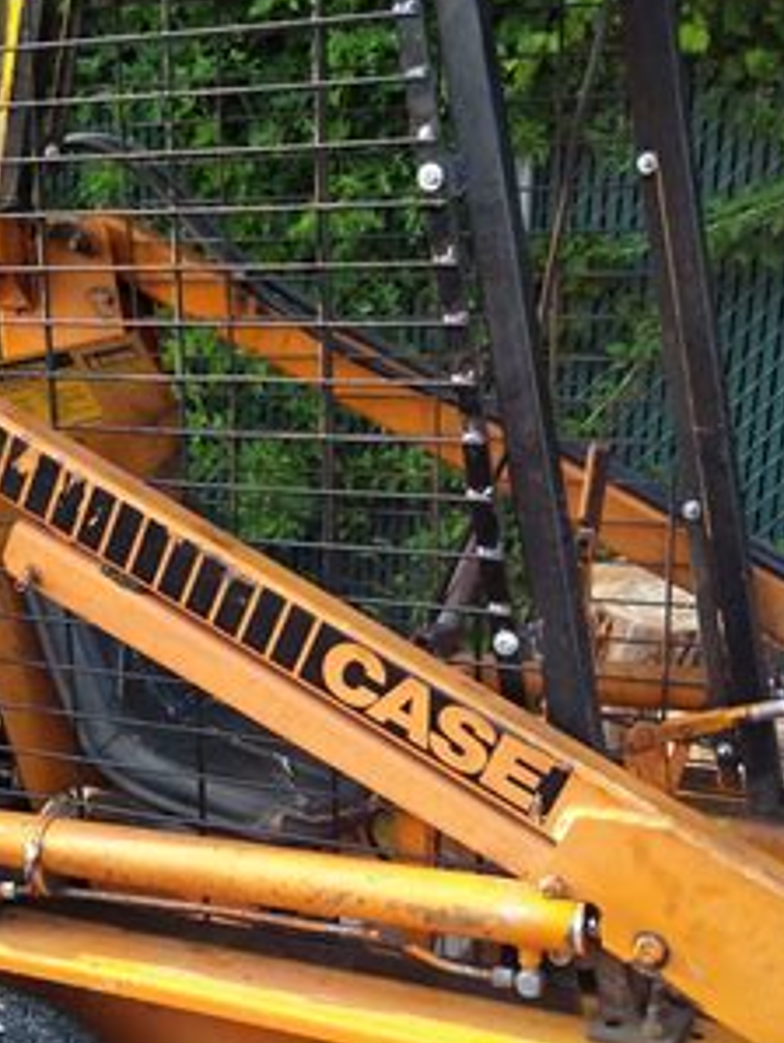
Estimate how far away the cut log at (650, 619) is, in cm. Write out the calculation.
Edges: (645, 567), (645, 677)
True span ~ 20.9 cm
Span in the image = 677 - 567 = 110 px
Focal length ~ 1870 px
Distance = focal length * true span / span in the image = 1870 * 20.9 / 110 = 355.3 cm
